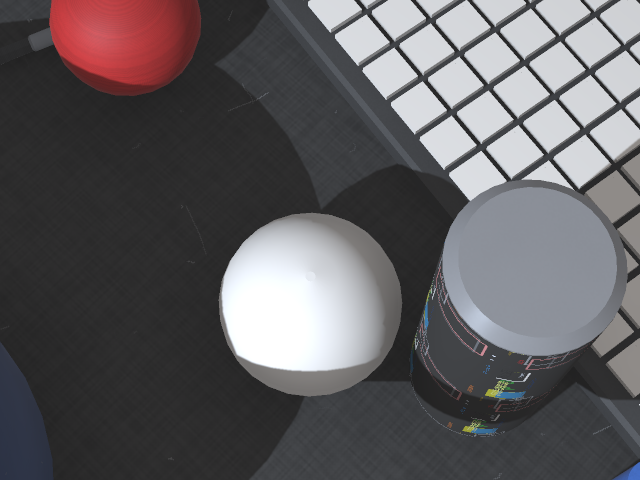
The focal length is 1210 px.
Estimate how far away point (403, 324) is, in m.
0.476
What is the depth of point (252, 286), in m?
0.418
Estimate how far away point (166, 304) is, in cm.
47.8
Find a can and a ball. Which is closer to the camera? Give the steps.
Can: at (514, 304), depth ~ 34.0 cm
Ball: at (310, 304), depth ~ 41.0 cm
Compare the depths: 34.0 < 41.0
Closer: can
